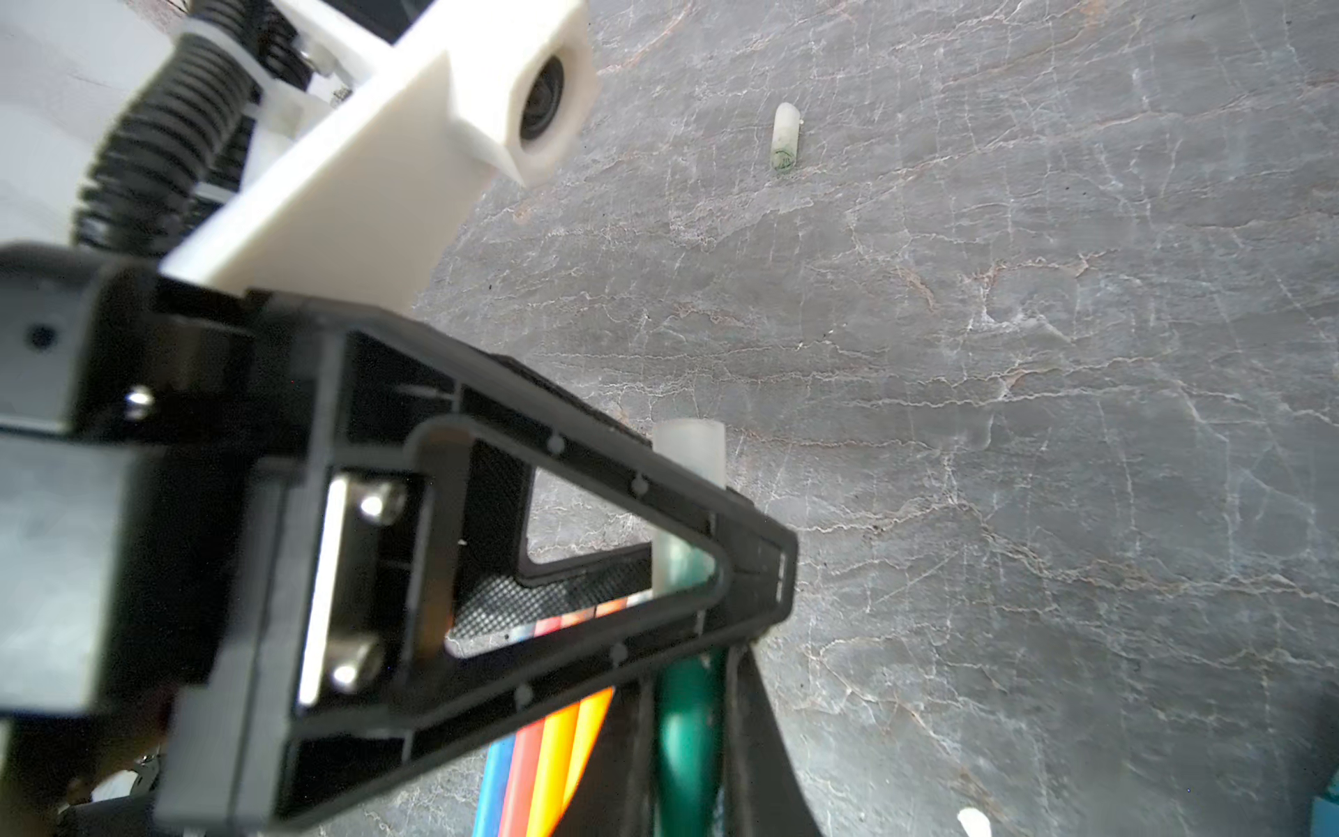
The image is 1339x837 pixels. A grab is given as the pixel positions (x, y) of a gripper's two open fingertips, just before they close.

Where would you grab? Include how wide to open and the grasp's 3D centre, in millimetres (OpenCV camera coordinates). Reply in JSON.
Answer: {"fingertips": [[762, 147], [819, 134]], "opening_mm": 36, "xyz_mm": [62, -147, 286]}

